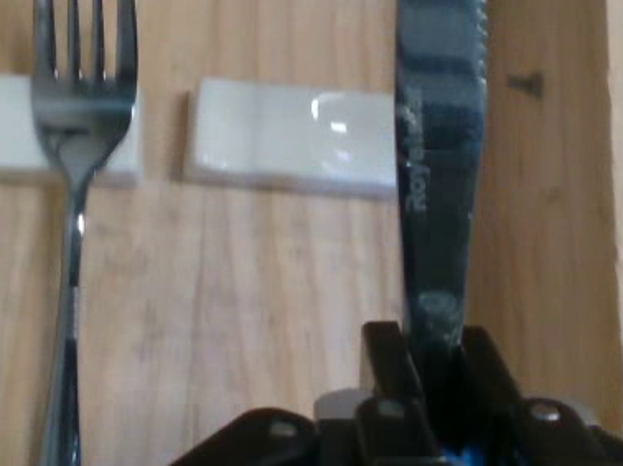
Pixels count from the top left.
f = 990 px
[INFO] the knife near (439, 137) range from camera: 165mm
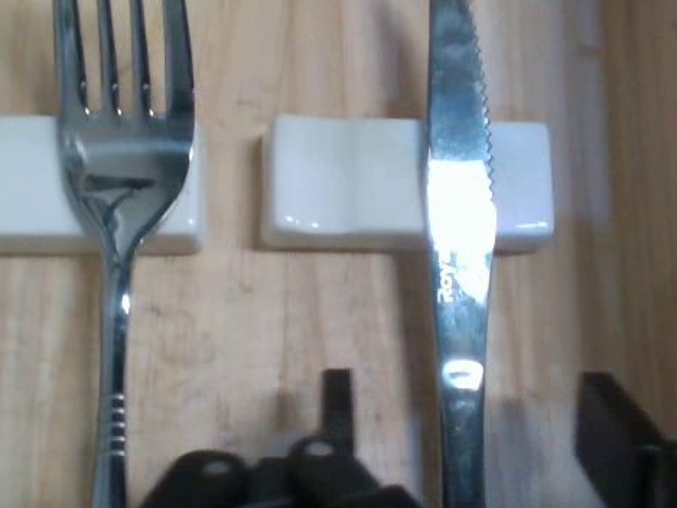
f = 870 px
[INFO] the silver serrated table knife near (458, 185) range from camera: 226mm
